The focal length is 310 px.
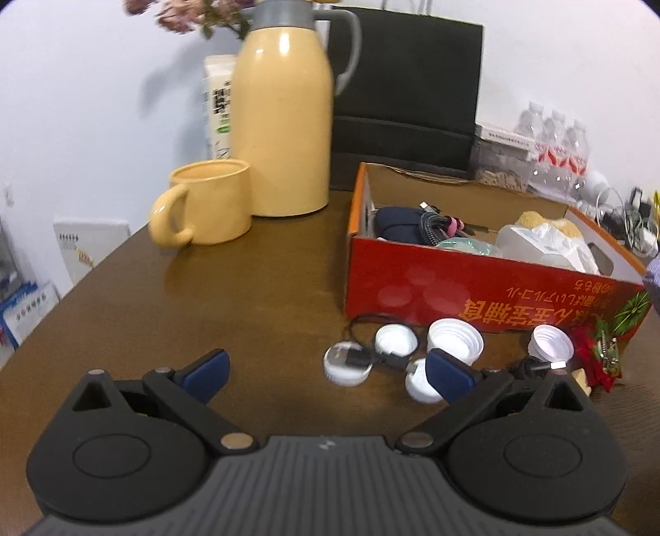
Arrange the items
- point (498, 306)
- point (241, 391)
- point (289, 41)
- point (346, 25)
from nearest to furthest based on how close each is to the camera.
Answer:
point (241, 391) → point (498, 306) → point (289, 41) → point (346, 25)

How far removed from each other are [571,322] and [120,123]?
3.045 ft

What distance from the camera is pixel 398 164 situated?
475mm

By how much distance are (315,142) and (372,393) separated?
30.4 centimetres

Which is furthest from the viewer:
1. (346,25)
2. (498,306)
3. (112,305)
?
(346,25)

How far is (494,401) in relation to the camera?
7.4cm

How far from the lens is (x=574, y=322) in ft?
0.663

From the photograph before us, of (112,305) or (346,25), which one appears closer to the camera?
(112,305)

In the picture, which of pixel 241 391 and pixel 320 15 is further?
pixel 320 15

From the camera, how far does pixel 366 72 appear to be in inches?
16.11

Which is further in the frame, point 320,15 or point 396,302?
point 320,15

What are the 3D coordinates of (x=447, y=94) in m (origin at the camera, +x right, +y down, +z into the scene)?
(0.188, -0.286, 0.401)

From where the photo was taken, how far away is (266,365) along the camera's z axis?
192 mm

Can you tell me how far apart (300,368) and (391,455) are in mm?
143

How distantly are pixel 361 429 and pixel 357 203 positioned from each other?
0.169 m

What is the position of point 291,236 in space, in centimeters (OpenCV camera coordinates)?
(-4.3, -4.5, 35.0)

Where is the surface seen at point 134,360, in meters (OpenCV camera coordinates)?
(-0.138, 0.061, 0.182)

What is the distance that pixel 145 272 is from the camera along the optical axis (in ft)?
0.899

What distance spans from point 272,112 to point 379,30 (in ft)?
0.825

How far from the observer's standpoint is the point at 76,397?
64mm

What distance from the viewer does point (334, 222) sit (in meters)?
0.384

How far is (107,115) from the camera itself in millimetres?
563

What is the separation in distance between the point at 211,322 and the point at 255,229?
0.164 meters
